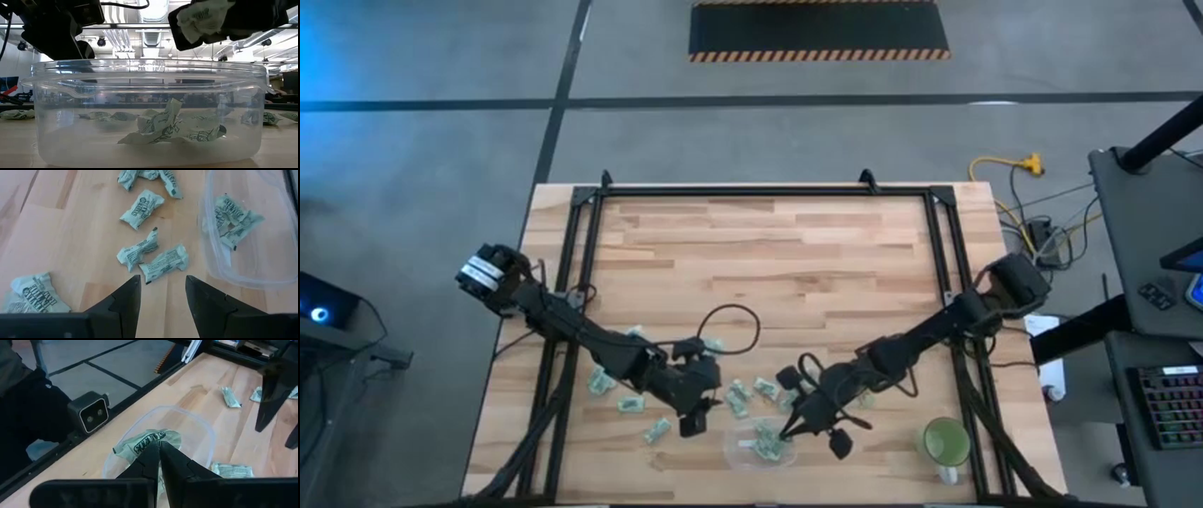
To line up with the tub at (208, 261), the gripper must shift right.
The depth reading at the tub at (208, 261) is 18 centimetres.
